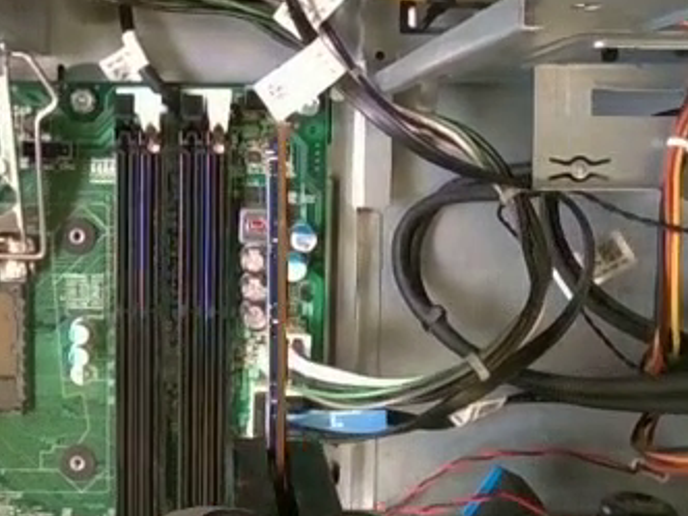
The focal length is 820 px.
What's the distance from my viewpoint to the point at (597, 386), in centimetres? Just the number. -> 24.4
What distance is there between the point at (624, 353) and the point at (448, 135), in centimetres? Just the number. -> 11.0
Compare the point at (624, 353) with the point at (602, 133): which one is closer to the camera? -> point at (602, 133)
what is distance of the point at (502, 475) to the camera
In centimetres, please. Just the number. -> 26.5
